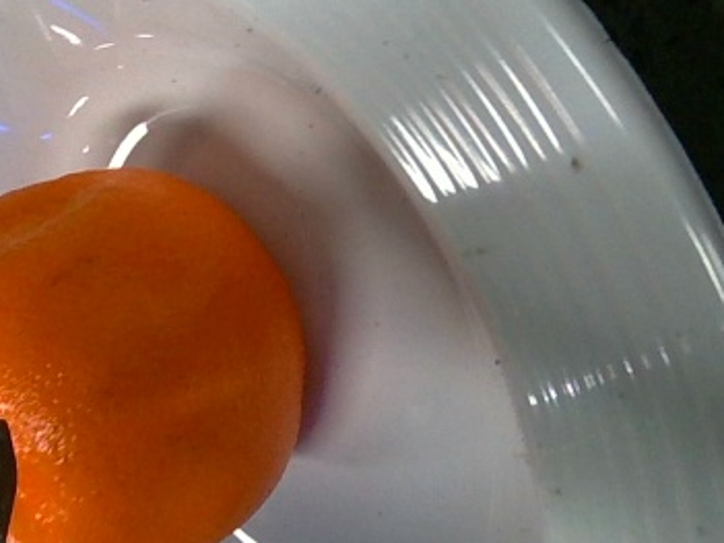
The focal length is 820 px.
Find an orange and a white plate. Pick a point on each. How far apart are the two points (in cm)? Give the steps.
Orange: at (97, 310), depth: about 12.3 cm
White plate: at (498, 455), depth: about 12.5 cm
Gap in the image plane: about 6.5 cm
Depth gap = 12.5 - 12.3 = 0.2 cm
Straight-line distance = sqrt(gap in the image plane^2 + depth gap^2) = sqrt(6.5^2 + 0.2^2) = 6.5 cm
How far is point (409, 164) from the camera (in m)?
0.088
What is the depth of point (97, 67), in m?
0.154
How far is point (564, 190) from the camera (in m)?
0.075
